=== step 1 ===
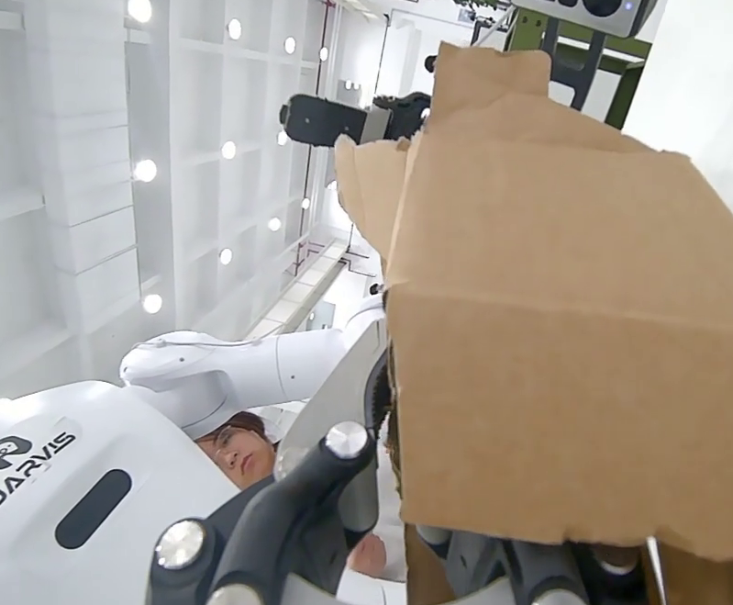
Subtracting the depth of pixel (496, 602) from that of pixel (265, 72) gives 570 cm.
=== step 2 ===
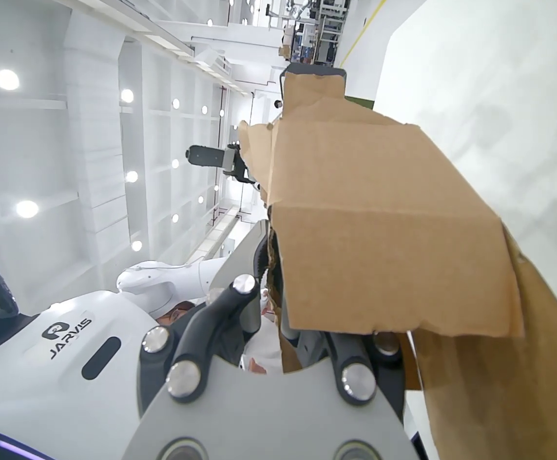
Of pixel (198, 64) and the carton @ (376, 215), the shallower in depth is the carton @ (376, 215).
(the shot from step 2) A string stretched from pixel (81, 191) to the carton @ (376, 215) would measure 484 cm.
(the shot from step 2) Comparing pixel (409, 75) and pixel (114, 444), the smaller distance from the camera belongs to pixel (114, 444).
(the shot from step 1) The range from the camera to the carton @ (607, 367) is 7 cm.
